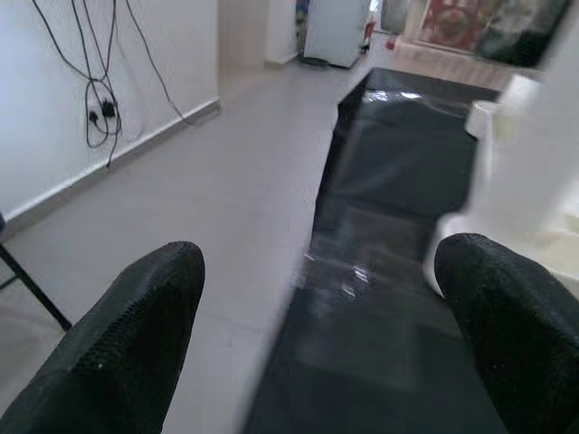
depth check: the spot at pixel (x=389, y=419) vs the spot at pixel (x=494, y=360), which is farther the spot at pixel (x=389, y=419)
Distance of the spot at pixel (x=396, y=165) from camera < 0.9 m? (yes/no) yes
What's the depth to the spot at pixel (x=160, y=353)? 0.073 m
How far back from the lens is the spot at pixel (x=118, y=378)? 0.062 m
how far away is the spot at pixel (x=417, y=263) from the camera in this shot 0.258 m
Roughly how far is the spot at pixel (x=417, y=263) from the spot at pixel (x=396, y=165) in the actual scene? 0.146 m
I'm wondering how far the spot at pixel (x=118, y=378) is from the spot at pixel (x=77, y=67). 1.420 m
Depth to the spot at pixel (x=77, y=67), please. 1.201 m
